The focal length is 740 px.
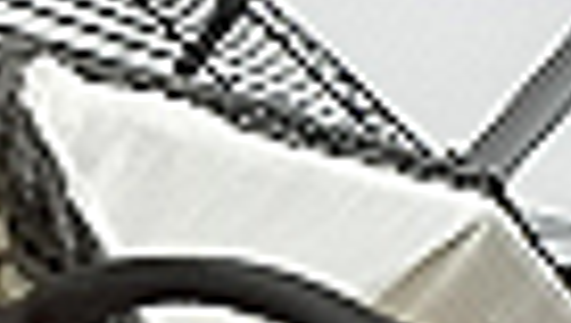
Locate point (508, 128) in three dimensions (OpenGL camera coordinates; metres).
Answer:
(0.565, 0.083, -1.846)

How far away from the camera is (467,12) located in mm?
1302

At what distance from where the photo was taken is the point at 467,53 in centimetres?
141.2

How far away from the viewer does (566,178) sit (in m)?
2.580

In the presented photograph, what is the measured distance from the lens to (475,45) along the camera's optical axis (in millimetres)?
1411

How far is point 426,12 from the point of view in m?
1.216

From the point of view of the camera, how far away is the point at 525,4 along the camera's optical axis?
4.653 feet

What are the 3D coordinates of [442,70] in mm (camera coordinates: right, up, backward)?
(298, 171, -1393)

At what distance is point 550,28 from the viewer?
1579 millimetres

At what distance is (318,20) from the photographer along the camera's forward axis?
1.046 m

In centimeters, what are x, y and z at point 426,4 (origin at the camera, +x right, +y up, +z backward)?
(22.7, 25.1, -119.4)

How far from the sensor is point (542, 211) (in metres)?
2.718
